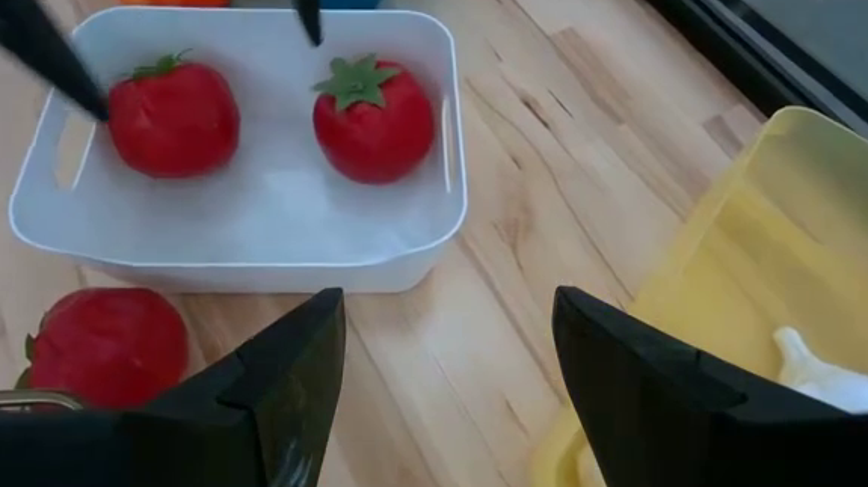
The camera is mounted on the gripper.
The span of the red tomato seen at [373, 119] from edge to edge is 6.5 cm.
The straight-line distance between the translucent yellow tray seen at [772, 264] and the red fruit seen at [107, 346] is 36.2 cm.
